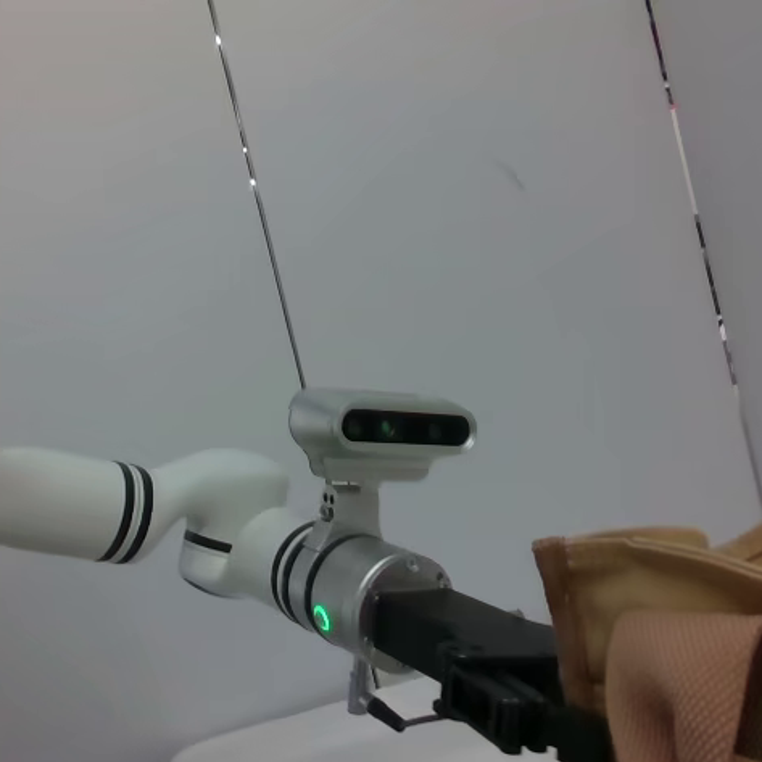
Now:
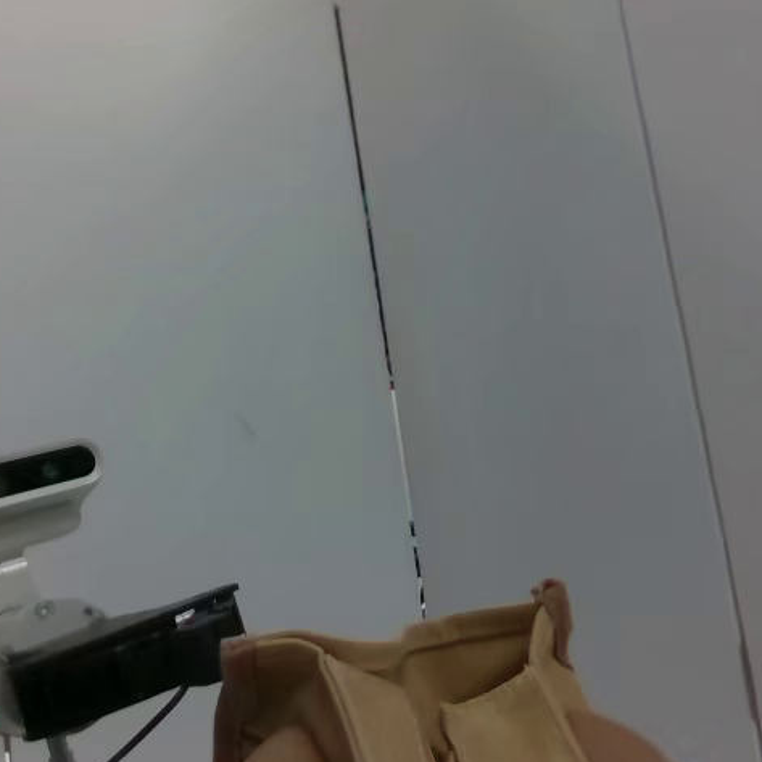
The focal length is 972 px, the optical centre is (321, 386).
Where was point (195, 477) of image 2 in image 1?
[467, 234]
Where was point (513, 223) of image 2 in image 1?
out of view
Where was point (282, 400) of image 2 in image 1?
[549, 139]
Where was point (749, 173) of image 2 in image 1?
out of view
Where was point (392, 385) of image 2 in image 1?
[672, 104]
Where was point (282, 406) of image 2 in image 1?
[550, 146]
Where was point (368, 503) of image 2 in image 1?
[654, 237]
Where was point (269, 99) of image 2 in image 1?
out of view
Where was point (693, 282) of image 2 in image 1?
out of view
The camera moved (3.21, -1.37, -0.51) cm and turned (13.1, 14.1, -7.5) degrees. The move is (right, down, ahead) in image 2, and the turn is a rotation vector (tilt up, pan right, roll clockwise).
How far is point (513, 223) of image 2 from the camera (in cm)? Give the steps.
Same point in image 1: out of view, so can't triangulate
Depth by eye: about 85.0 cm
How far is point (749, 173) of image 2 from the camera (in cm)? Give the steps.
Same point in image 1: out of view, so can't triangulate
Depth by eye: about 66.7 cm
